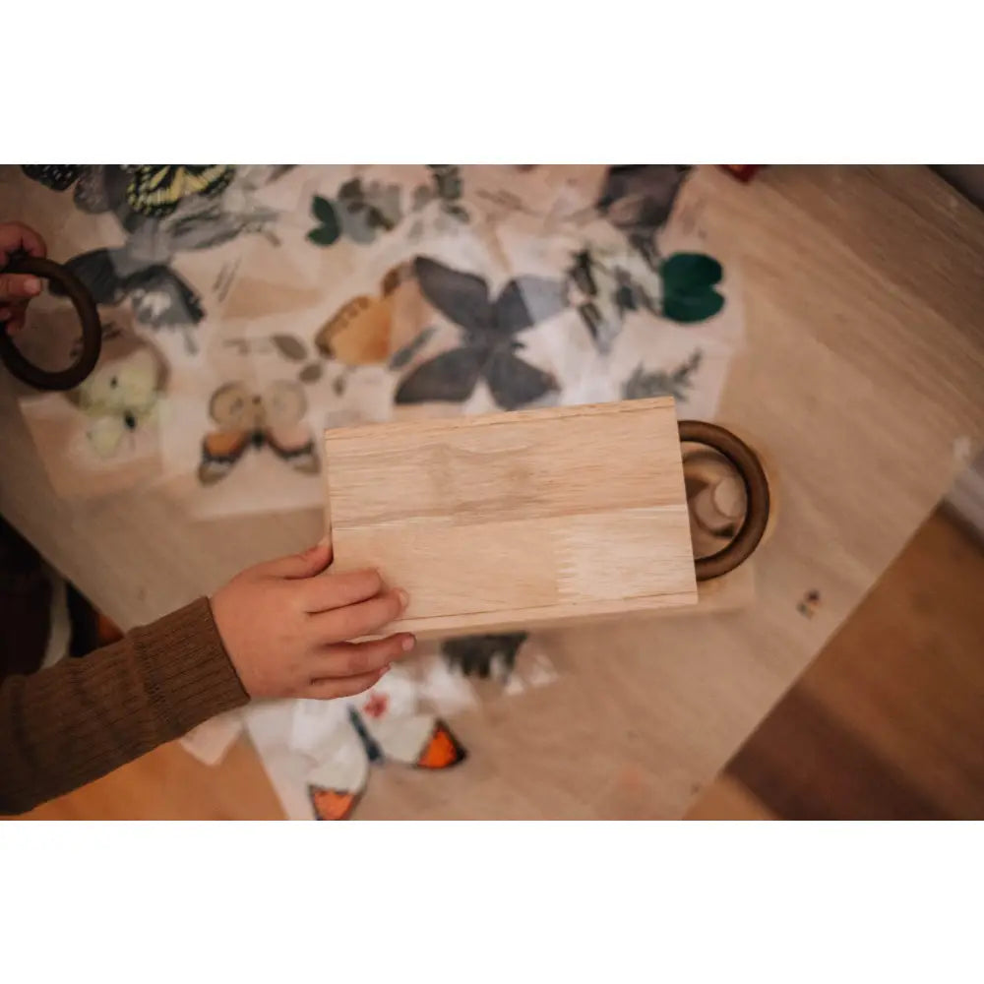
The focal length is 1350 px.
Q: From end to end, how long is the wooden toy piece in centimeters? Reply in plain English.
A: At full length, the wooden toy piece measures close to 17.8 centimetres.
